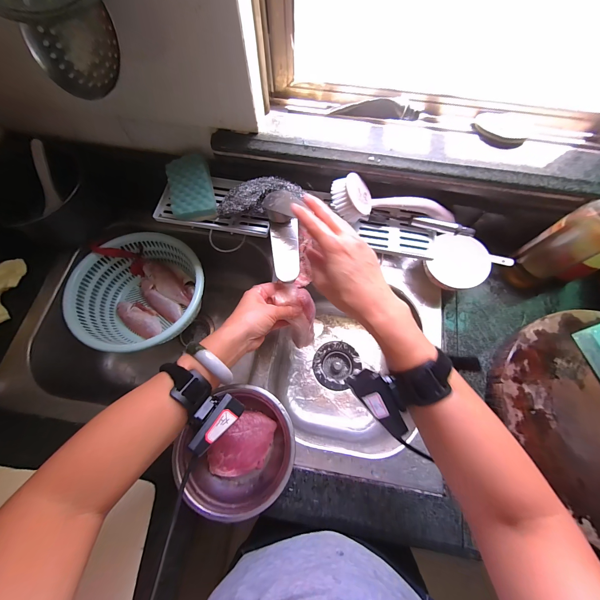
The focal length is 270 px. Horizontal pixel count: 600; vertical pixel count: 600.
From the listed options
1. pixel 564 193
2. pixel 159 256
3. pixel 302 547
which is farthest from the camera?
pixel 159 256

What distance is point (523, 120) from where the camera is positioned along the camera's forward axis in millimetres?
523

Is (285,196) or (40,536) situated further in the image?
(285,196)

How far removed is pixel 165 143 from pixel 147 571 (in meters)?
0.67

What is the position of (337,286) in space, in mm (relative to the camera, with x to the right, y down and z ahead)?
(39, -13, 277)

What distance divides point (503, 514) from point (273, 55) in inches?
25.19

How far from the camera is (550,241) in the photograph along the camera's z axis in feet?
1.43

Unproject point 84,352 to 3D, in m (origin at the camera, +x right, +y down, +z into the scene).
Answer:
(-0.476, 0.115, 0.594)

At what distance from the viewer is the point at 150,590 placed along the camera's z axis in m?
0.37

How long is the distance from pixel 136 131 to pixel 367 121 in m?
0.40

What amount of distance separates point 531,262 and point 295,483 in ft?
1.79

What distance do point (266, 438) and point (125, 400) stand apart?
224mm

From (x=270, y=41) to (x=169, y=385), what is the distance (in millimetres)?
516

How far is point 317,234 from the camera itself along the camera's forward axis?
0.29 meters

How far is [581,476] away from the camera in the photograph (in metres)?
0.38

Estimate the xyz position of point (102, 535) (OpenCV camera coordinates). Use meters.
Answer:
(-0.268, 0.320, 0.365)

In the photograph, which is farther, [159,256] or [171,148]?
[159,256]

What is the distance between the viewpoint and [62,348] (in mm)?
549

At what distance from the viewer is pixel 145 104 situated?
43.6 cm

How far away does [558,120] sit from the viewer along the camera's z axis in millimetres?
483

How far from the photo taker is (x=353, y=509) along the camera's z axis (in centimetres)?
39.8

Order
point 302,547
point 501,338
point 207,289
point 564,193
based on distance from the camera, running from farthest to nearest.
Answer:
point 207,289
point 501,338
point 564,193
point 302,547
